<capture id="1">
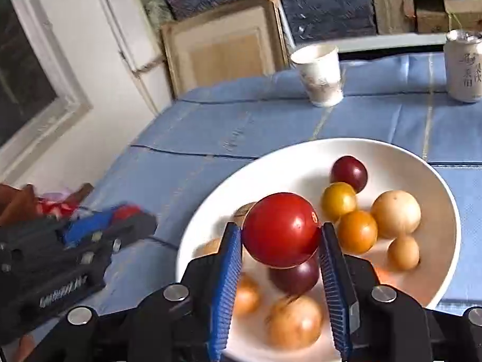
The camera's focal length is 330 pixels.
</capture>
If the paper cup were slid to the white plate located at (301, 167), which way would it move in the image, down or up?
down
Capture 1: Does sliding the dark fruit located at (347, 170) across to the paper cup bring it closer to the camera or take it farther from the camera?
farther
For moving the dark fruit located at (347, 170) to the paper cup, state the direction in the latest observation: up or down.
up
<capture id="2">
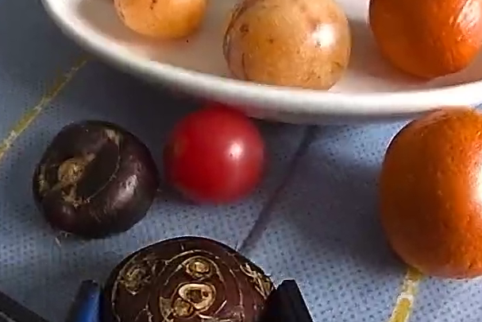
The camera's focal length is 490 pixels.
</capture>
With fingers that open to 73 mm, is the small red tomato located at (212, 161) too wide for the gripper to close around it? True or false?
False.
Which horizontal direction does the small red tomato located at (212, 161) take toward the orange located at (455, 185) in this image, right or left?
right
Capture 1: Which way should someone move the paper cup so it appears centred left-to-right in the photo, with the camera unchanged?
left
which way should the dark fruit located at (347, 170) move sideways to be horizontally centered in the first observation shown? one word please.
left
